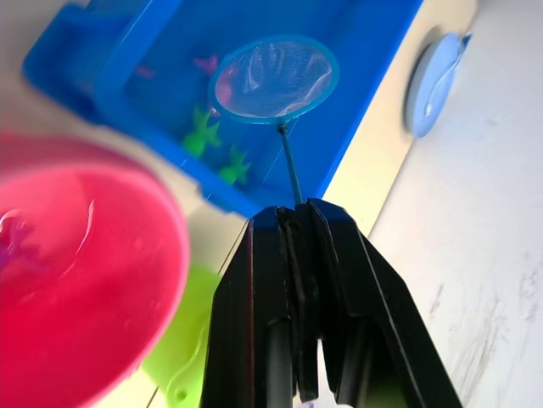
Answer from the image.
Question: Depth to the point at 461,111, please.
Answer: Roughly 630 mm

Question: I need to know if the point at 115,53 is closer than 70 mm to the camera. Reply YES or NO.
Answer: NO

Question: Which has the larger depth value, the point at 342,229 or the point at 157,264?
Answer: The point at 157,264

